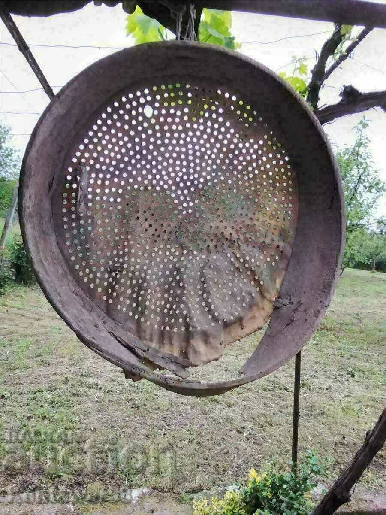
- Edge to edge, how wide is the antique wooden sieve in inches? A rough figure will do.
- Around 20 inches
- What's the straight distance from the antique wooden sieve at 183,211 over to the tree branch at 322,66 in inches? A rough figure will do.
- Around 29 inches
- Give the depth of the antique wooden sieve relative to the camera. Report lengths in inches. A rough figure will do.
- Around 30 inches
